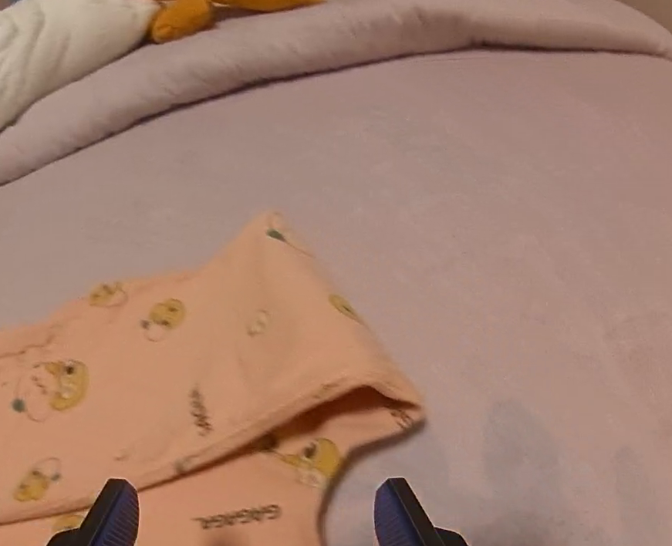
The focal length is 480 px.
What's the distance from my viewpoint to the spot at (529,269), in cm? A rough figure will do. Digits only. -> 23
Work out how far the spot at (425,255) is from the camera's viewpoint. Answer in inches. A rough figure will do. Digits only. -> 10
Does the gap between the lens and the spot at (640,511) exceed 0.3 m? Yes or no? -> no
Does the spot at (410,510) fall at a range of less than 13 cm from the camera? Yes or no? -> yes
